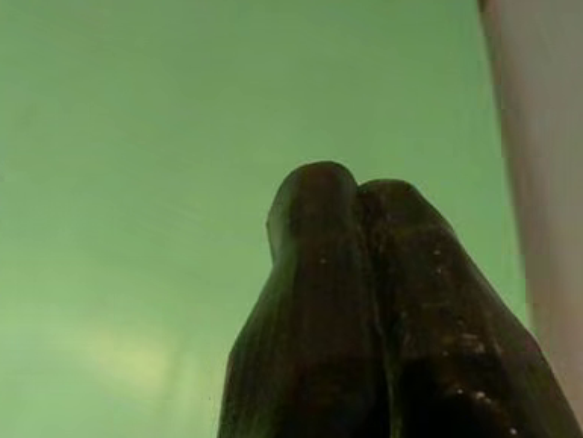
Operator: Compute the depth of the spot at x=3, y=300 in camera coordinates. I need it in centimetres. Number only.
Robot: 28.6
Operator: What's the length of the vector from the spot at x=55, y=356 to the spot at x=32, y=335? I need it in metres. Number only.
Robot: 0.015
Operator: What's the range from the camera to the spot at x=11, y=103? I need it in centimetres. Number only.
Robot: 36.0
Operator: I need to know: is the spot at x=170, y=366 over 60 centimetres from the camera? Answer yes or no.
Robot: No
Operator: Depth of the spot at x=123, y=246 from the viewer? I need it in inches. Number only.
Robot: 11.9
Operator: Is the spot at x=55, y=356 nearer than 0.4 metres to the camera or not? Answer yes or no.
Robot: Yes
